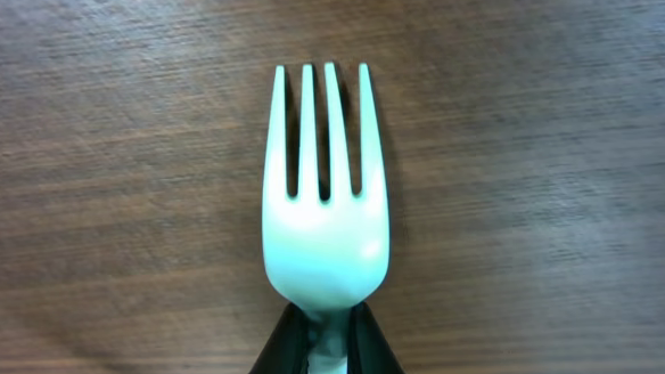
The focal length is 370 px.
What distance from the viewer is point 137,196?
3.16 inches

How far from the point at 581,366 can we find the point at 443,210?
7.7cm

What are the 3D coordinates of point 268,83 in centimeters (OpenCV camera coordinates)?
(-1.2, -2.0, 7.0)

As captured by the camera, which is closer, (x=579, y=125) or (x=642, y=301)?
(x=579, y=125)

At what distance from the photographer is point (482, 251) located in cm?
9.1

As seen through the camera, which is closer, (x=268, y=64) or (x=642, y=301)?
(x=268, y=64)

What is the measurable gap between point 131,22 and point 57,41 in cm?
1.4

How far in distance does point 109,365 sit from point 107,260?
3.9cm

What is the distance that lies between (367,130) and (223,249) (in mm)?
44

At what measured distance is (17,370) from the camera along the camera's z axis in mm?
104

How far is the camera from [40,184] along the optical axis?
0.078 metres

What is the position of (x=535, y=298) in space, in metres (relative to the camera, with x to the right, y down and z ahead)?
(0.055, 0.030, 0.099)

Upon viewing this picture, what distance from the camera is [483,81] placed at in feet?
0.235

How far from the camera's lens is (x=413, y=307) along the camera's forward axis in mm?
99

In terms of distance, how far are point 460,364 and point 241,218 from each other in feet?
0.261

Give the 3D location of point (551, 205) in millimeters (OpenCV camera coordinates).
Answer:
(51, 4, 85)

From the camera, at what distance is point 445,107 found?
74mm

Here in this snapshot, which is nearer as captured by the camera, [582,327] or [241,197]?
[241,197]

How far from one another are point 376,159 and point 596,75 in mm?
46

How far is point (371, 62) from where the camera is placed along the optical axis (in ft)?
0.227

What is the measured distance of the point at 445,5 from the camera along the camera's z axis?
0.213 ft
